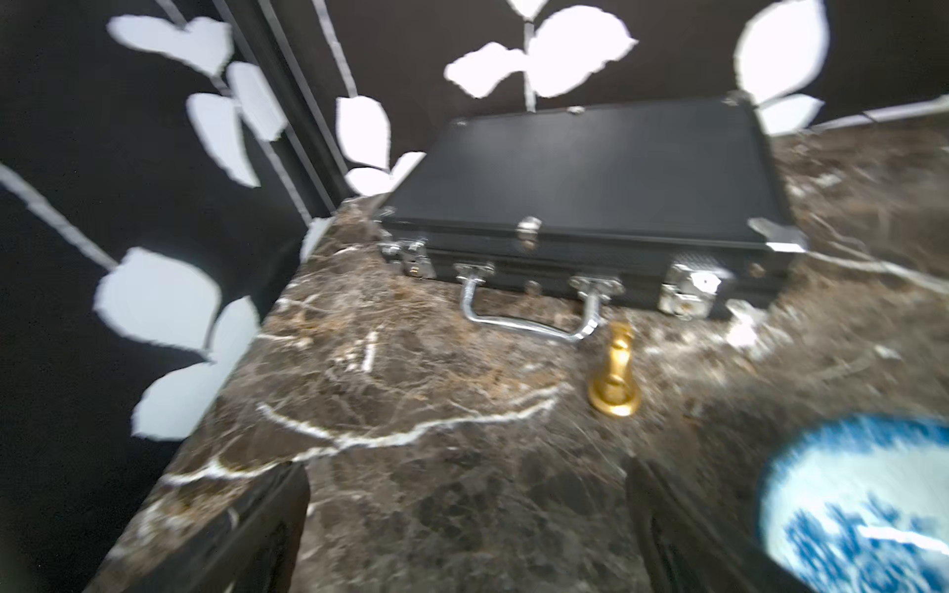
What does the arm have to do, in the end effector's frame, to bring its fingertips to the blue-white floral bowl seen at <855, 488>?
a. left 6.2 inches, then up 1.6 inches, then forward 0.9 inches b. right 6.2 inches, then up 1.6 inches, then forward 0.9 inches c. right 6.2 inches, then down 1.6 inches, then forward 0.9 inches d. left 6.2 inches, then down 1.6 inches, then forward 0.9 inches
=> c
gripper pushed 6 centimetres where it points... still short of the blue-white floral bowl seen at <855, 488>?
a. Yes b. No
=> b
